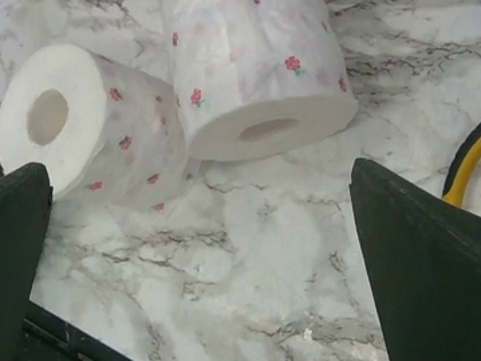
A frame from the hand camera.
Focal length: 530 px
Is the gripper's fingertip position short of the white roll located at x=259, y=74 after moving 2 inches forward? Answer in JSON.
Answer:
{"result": true}
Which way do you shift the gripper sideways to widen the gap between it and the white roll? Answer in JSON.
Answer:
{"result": "left"}
